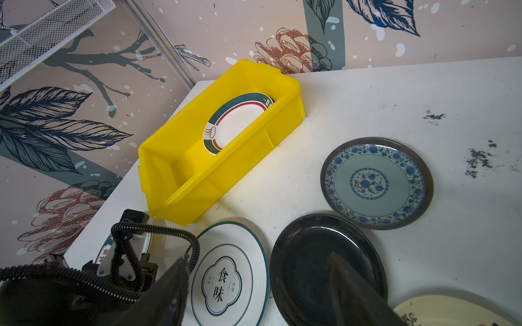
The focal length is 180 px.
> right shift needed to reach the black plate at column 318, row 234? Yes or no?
yes
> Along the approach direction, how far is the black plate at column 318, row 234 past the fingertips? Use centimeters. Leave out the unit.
14.5
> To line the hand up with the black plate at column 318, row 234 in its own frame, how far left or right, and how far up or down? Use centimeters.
8.9 to the right, then 13.5 down
